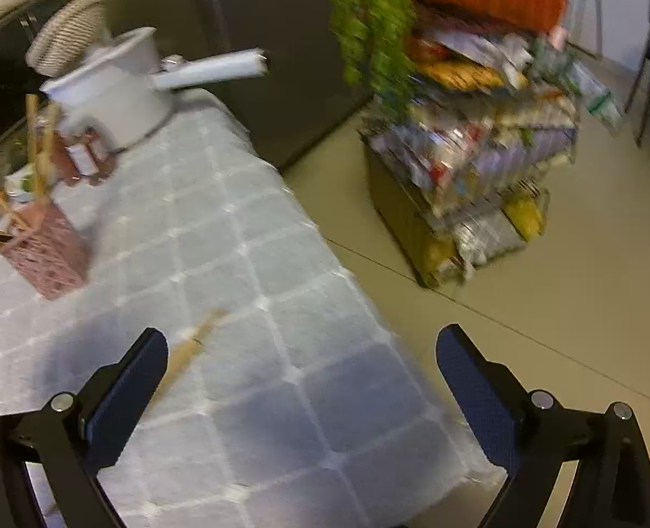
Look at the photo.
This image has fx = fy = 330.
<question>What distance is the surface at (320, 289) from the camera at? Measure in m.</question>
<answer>0.28 m</answer>
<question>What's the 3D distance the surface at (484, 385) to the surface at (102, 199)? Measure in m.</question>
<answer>0.53 m</answer>
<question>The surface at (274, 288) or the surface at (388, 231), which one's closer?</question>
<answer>the surface at (274, 288)</answer>
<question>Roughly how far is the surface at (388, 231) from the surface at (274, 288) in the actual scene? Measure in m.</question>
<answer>0.49 m</answer>
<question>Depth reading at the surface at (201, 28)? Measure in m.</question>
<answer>0.53 m</answer>
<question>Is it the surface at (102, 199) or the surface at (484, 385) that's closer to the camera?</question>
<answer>the surface at (484, 385)</answer>
